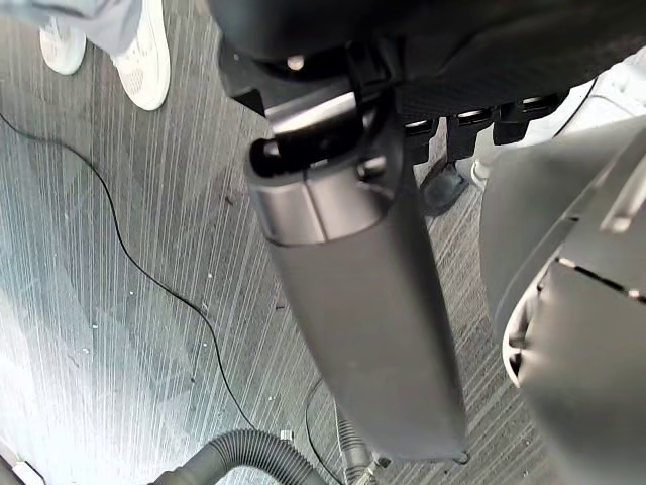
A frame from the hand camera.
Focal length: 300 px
**Is it the case that the floor at <101, 253> lies farther from the camera than point <236, 68>? Return a boolean.**
True

**Who is nearer to the camera, point <159, 287> or point <130, 377>?**
Looks like point <159, 287>.

**Point <583, 24> is how far from the camera? Roughly is fine.**
I'd estimate 49 mm.

**how far away is point <170, 403> from the camera in this shot
Roughly is fine.**
Approximately 1063 mm.

**Compute the depth of point <501, 428> in camera coordinates. Roughly is fine.**
Roughly 661 mm.

